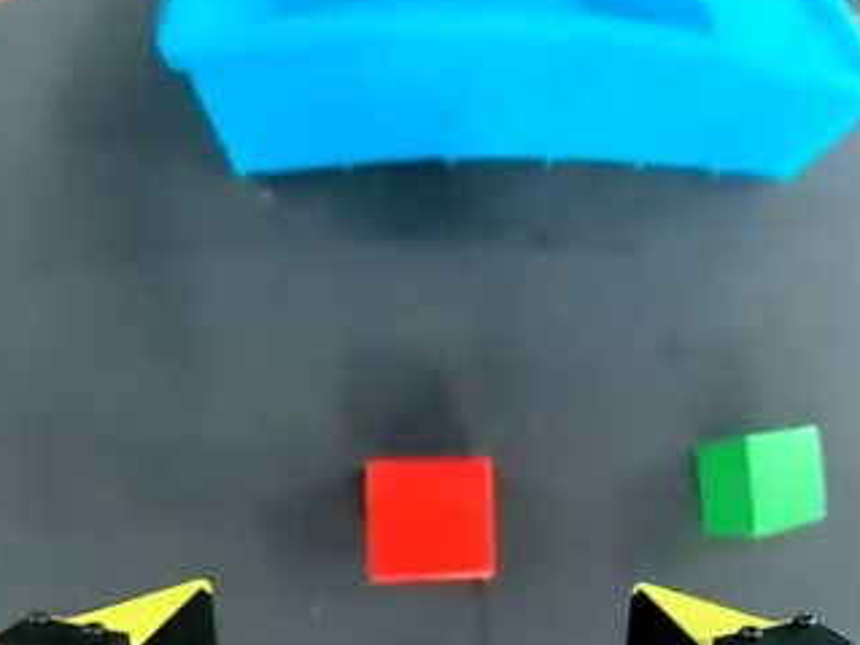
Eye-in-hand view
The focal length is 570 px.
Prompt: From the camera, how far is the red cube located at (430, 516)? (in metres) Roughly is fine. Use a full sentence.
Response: Looking through the camera, the red cube located at (430, 516) is about 0.13 m away.

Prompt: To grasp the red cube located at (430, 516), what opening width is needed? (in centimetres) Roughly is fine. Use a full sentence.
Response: A grasp on the red cube located at (430, 516) requires a jaw opening of about 3 cm.

